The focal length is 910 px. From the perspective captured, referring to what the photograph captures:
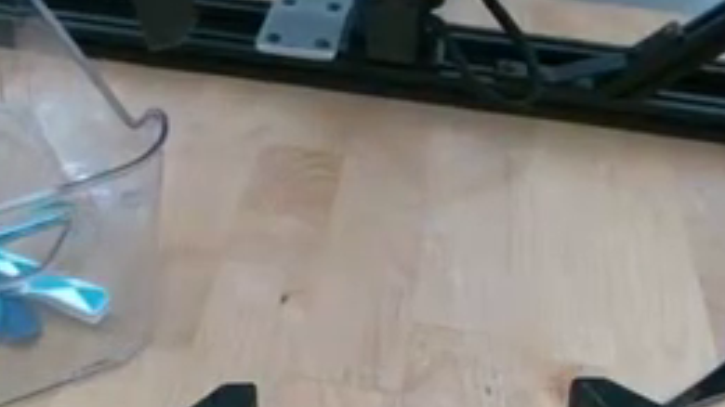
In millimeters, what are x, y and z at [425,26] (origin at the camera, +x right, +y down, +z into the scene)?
(36, -104, 544)

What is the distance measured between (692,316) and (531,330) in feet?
0.265

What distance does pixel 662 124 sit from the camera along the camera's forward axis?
1.806ft

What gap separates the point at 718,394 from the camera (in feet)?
1.279

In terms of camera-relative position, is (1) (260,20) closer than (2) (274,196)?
No

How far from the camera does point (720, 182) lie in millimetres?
520

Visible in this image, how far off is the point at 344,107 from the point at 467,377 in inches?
8.52

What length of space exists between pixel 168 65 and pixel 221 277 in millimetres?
198

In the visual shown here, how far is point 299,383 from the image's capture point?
373 millimetres

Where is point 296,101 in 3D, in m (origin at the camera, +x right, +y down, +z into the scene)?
(-0.040, -0.060, 0.545)

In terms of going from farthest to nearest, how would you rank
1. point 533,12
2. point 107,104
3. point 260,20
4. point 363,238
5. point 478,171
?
1. point 533,12
2. point 260,20
3. point 478,171
4. point 363,238
5. point 107,104

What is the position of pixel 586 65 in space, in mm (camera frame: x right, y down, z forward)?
(135, -83, 561)

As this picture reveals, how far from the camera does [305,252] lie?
17.26 inches

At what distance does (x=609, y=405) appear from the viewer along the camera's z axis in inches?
3.78

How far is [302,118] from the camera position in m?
0.531

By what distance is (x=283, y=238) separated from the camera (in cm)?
44.5

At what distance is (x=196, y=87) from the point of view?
549 millimetres

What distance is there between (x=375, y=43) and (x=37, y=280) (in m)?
0.290

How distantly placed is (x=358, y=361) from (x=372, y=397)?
21 mm

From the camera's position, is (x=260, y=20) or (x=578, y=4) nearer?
(x=260, y=20)

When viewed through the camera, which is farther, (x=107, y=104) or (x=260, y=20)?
(x=260, y=20)

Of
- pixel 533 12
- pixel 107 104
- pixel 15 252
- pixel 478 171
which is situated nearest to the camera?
pixel 15 252

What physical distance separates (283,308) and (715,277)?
0.215 m
